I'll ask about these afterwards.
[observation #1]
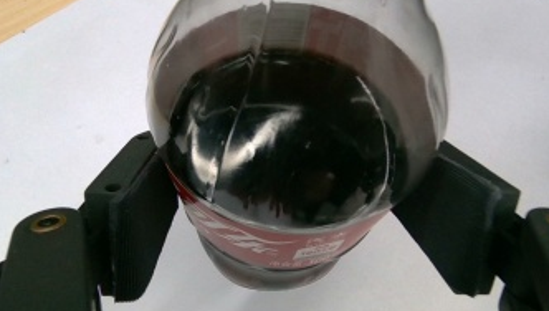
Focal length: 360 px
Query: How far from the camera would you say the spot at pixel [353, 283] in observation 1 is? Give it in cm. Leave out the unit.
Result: 22.5
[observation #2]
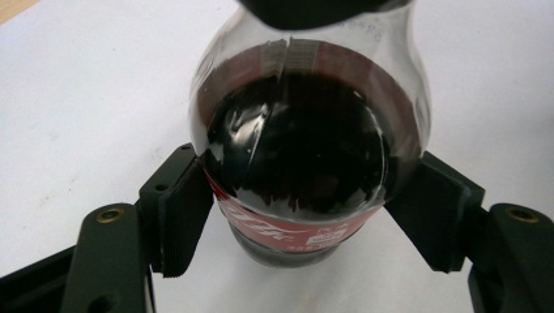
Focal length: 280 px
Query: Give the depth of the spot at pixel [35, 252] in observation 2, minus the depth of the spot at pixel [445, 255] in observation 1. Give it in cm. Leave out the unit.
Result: 7.9
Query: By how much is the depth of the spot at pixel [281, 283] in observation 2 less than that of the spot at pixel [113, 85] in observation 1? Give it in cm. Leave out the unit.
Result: 11.1
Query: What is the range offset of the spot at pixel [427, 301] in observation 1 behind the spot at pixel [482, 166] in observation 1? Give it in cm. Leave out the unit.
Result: 13.7
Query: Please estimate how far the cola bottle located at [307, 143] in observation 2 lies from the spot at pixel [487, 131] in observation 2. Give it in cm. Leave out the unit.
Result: 21.3
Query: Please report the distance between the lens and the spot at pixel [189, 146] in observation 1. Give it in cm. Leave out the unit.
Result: 7.5
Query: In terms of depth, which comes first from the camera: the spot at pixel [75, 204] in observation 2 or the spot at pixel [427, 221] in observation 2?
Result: spot at pixel [427, 221] in observation 2
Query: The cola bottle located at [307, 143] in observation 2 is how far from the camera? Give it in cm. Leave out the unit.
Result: 6.6
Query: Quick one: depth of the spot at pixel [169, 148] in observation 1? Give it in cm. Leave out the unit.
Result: 7.9
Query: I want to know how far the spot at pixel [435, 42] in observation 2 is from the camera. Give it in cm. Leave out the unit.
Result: 25.5
